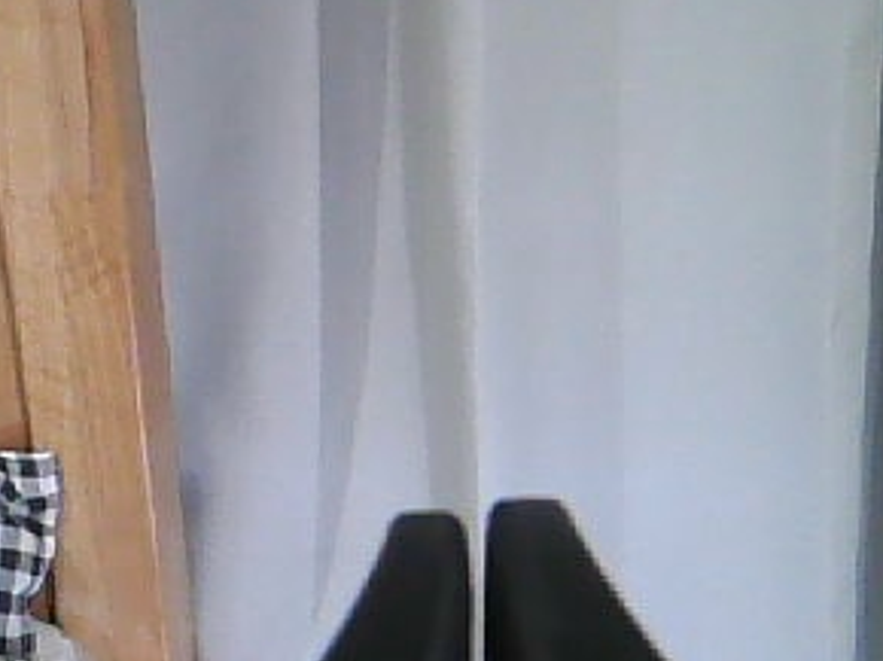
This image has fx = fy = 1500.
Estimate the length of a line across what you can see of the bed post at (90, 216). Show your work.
Real span ≈ 7.0 cm
Edge pixels: (3, 226), (148, 210)
Span in the image = √((148 − 3)² + (226 − 210)²) = 146 px
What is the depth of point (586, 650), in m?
0.094
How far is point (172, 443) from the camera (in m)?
0.827
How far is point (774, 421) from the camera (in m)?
0.876
